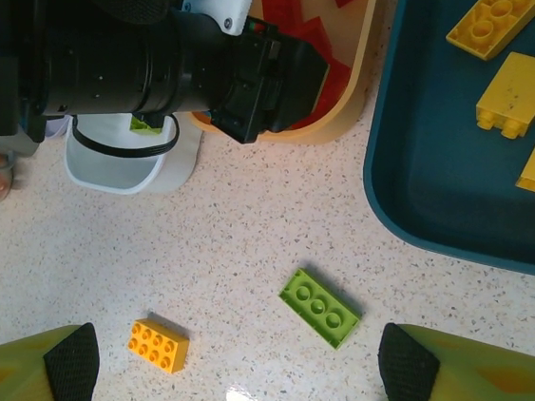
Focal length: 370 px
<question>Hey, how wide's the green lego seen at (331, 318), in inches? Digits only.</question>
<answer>1.2</answer>
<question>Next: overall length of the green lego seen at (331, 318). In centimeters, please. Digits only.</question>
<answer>6.3</answer>
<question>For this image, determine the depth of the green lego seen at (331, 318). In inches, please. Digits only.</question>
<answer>11.7</answer>
